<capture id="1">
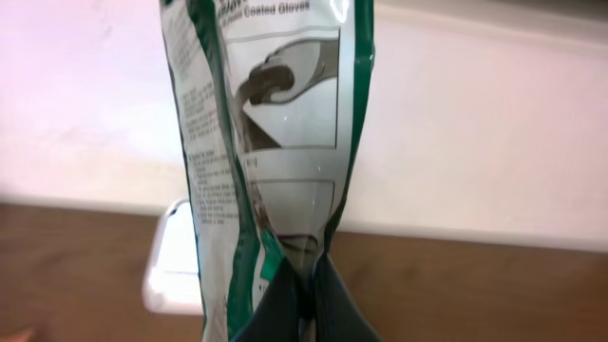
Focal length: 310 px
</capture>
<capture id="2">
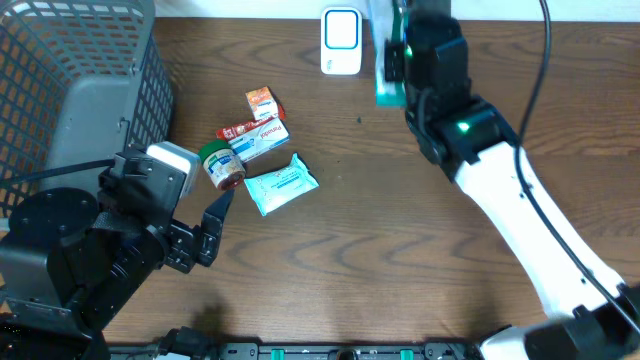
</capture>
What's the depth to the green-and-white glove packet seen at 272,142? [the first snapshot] 8.8cm.
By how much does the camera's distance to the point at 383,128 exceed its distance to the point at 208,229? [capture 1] 24.6cm.
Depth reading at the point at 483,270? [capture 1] 52.3cm.
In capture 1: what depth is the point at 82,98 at 36.9cm.
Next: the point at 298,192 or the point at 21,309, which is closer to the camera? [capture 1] The point at 298,192.
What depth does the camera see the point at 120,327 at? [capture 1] 38.3cm.
